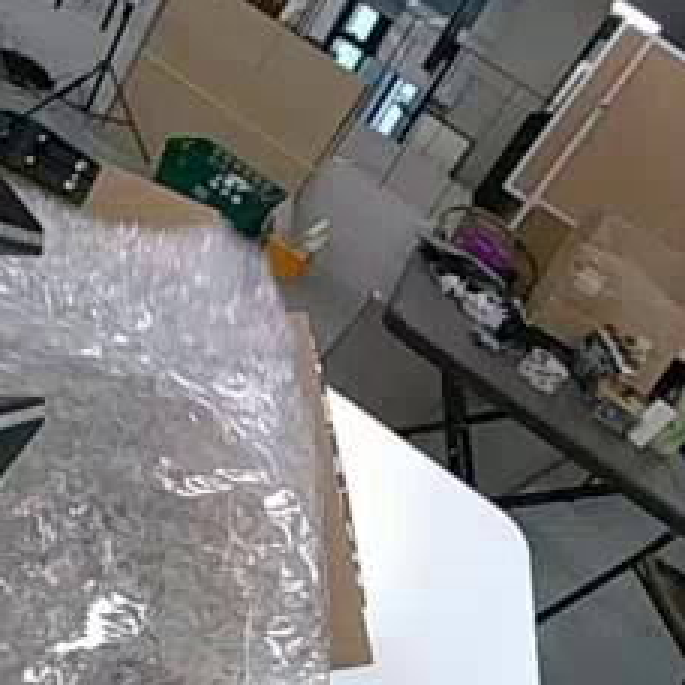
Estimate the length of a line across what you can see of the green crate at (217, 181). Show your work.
True span ~ 59.4 cm
Edges: (166, 149), (267, 213)
Span in the image = sqrt((267 - 166)**2 + (213 - 149)**2) = 120 px
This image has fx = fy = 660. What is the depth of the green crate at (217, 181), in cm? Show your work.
Depth = focal length * true span / span in the image = 660 * 59.4 / 120 = 326.7 cm
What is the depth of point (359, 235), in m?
3.513
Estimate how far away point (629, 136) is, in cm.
301.3
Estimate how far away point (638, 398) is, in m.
1.505
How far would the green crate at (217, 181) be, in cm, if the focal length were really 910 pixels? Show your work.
Depth = focal length * true span / span in the image = 910 * 59.4 / 120 = 450.4 cm
